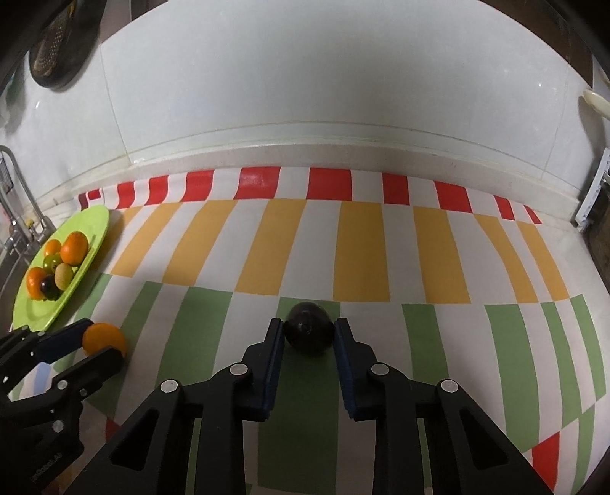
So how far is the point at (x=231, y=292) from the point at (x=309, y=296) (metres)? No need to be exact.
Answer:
From the point at (x=231, y=292) to the point at (x=309, y=296) it is 0.05 m.
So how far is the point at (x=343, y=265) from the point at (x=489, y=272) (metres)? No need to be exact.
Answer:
From the point at (x=343, y=265) to the point at (x=489, y=272) it is 0.13 m.
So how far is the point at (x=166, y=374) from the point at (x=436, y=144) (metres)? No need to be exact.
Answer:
From the point at (x=166, y=374) to the point at (x=436, y=144) it is 0.31 m.
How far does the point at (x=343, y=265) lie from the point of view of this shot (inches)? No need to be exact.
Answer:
In camera coordinates, the point at (x=343, y=265) has a depth of 6 in.
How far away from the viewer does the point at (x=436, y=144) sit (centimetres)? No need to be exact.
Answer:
From where the picture was taken, the point at (x=436, y=144) is about 20 cm away.
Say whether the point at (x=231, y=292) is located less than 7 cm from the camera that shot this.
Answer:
no
